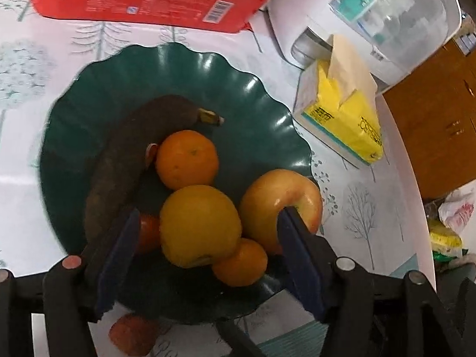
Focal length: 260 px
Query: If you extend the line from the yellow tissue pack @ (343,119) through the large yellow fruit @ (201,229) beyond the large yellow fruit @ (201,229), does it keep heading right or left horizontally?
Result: left
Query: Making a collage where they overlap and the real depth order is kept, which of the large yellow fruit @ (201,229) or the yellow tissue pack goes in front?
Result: the large yellow fruit
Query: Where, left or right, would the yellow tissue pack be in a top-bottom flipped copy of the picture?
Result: right
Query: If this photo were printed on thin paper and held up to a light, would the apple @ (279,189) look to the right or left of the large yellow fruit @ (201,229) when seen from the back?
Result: left
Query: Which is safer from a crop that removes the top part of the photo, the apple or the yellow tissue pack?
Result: the apple
